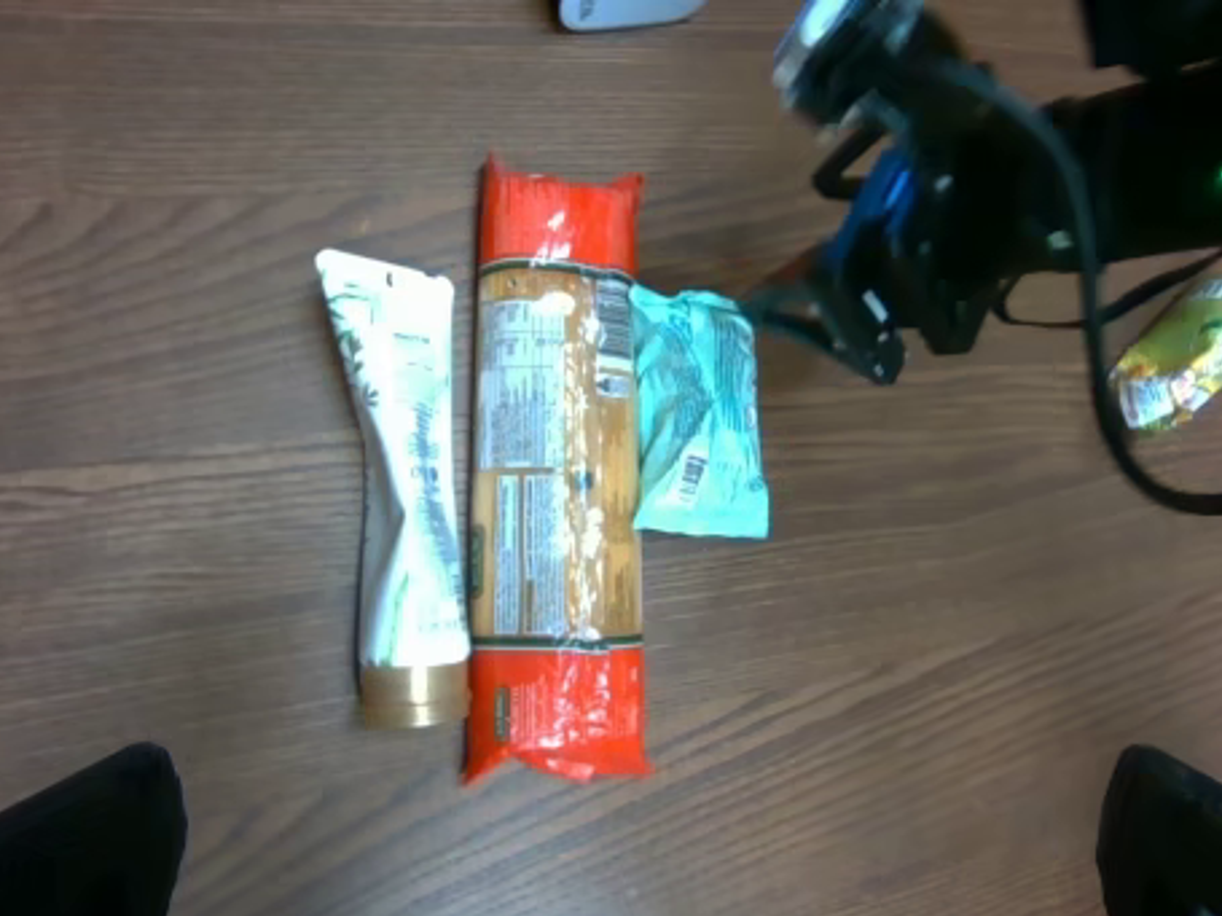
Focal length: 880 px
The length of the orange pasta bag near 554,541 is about 28 cm.
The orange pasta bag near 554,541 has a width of 8 cm.
